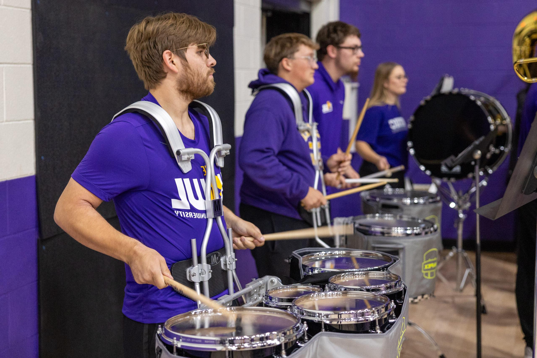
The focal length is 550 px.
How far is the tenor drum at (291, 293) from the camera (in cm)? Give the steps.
Edge pixels: (262, 302), (322, 289)
Actual span: about 16.3 cm
Span in pixels = sqrt((322 - 262)^2 + (302 - 289)^2) = 61 px
Depth = focal length * actual span / span in pixels = 550 * 16.3 / 61 = 147.0 cm
